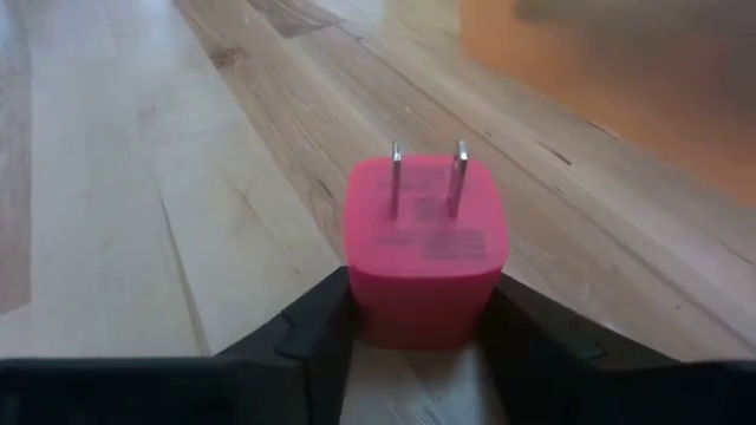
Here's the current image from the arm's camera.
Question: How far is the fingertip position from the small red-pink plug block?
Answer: 35 millimeters

